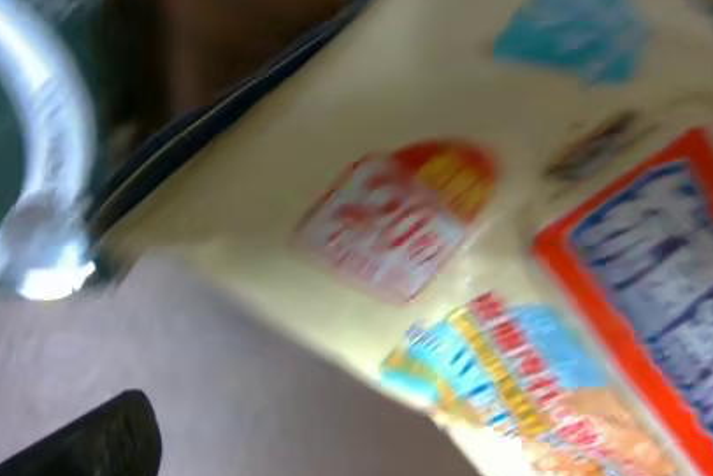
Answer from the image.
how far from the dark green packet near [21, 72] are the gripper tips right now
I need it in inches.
3.7 in
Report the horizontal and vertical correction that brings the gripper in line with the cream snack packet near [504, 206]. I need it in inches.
right: 0.6 in and up: 1.0 in
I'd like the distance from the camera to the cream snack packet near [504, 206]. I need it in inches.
4.5 in
